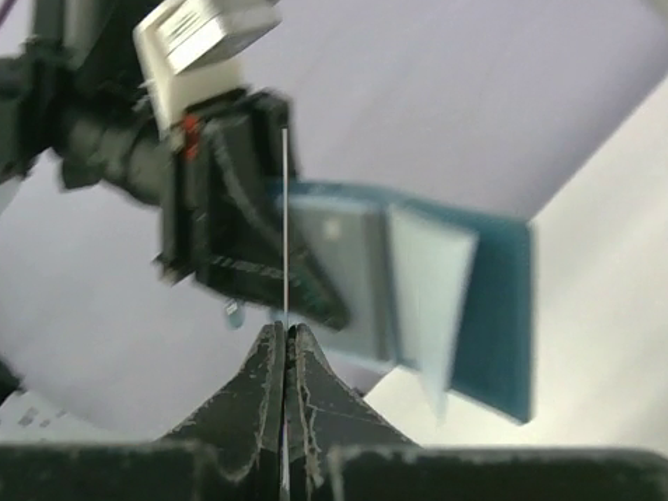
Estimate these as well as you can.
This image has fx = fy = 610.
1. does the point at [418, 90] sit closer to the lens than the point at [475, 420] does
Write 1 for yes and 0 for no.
0
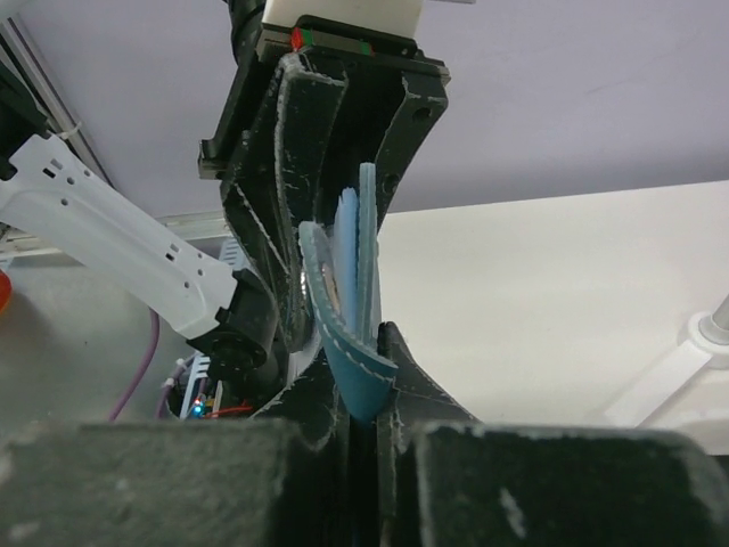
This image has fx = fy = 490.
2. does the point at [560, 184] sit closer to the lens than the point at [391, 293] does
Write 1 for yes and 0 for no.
0
